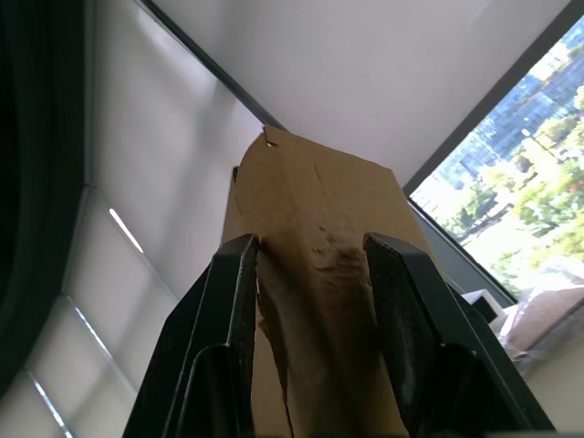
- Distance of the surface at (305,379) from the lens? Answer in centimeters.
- 8.4 centimeters
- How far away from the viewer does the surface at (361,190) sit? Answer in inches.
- 5.1 inches
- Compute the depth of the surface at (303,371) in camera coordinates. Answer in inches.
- 3.3 inches
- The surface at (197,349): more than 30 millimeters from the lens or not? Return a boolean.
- true
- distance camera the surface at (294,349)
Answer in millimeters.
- 89 millimeters
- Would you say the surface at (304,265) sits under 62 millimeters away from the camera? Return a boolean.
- false
